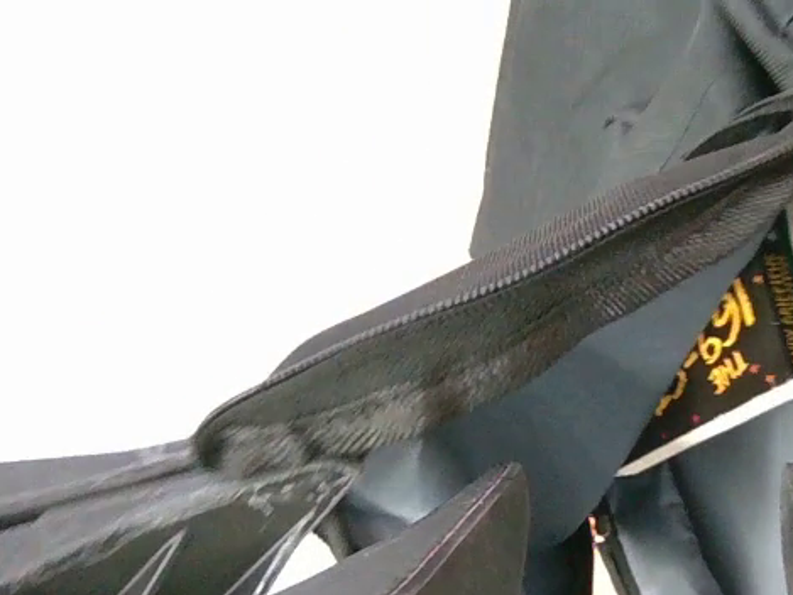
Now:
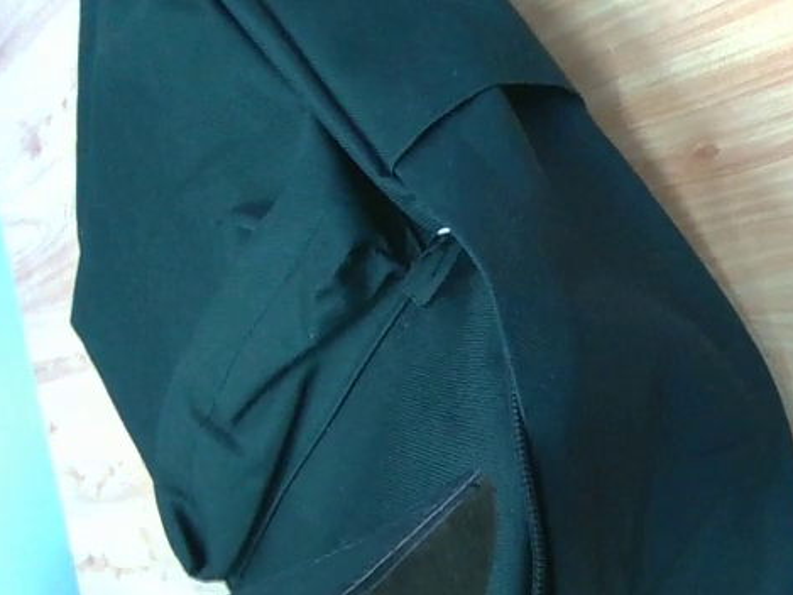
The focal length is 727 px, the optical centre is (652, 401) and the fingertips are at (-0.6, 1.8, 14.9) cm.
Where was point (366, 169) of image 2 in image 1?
[749, 34]
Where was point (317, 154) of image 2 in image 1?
[709, 28]
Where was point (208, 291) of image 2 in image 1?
[585, 193]
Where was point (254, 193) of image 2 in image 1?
[643, 90]
